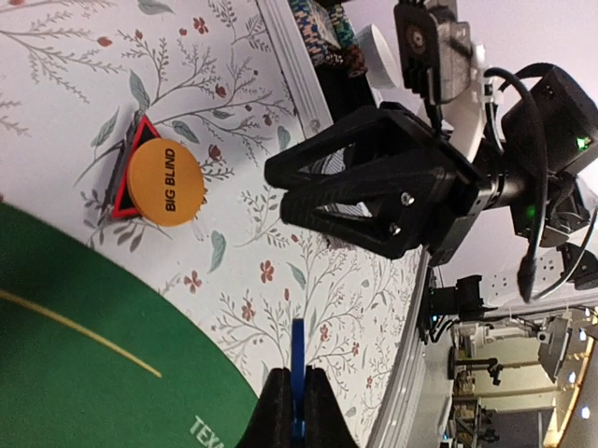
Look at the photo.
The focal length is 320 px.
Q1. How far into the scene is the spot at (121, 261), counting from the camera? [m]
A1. 0.141 m

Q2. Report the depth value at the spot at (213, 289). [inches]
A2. 7.4 in

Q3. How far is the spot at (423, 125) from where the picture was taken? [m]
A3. 0.176 m

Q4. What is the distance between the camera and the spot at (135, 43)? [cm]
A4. 16.2 cm

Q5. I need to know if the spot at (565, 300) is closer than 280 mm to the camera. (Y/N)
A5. N

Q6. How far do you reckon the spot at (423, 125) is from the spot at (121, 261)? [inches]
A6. 7.3 in

